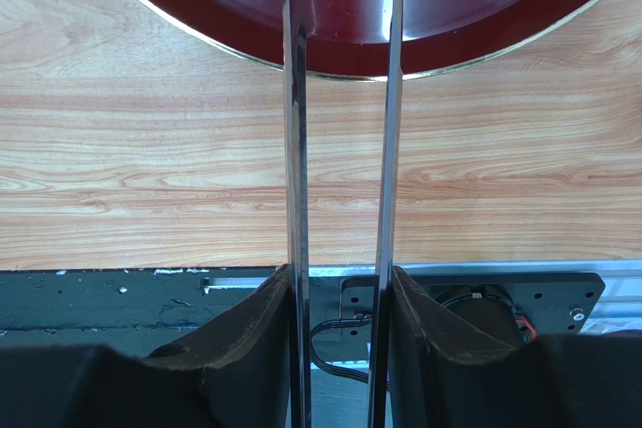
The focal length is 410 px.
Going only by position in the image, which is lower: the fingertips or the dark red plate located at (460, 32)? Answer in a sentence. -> In the image, the fingertips appear lower than the dark red plate located at (460, 32).
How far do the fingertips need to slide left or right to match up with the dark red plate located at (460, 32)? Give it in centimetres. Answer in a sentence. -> To line the gripper up with the dark red plate located at (460, 32), it needs to move 5.9 centimetres to the right.
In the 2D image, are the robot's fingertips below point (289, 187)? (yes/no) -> Yes.
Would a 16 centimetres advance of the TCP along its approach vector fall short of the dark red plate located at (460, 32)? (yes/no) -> No
